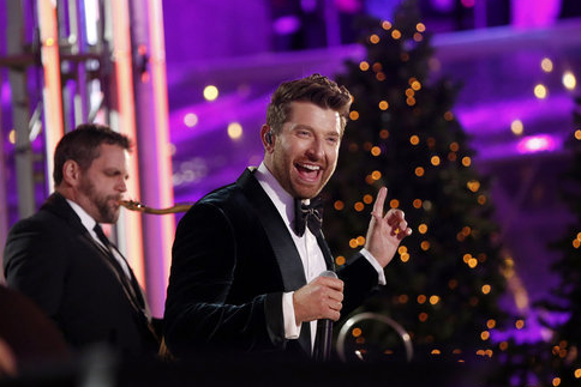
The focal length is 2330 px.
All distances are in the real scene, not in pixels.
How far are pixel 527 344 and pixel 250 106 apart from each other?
18.8 ft

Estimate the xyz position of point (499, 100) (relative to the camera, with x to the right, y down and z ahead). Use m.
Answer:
(1.48, -0.66, 16.45)

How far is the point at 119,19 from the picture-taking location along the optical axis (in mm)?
8974

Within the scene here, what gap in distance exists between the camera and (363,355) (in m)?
5.61

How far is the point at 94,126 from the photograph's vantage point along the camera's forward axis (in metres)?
6.86

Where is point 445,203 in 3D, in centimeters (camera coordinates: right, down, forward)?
(80, 5, 1192)

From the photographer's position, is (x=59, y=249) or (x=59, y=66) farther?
(x=59, y=66)

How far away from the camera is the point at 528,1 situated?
19.8 m

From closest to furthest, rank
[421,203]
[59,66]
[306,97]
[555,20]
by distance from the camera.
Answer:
[306,97] < [59,66] < [421,203] < [555,20]

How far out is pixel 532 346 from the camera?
11.9 m

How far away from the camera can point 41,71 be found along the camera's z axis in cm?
851

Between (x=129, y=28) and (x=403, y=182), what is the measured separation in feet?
10.5

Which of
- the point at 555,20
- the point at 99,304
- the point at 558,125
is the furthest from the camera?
the point at 555,20

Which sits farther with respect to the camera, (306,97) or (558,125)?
(558,125)

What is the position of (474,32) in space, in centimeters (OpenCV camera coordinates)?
(134, -117, 1697)

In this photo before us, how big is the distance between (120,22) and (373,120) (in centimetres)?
330

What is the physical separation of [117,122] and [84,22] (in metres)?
0.42

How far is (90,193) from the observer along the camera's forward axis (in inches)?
267

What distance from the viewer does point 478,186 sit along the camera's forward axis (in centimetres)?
1213

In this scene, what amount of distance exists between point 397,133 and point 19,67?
3.83 metres

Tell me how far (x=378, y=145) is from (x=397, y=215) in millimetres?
6658

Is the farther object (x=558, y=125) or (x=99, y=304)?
(x=558, y=125)

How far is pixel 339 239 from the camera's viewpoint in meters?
11.5
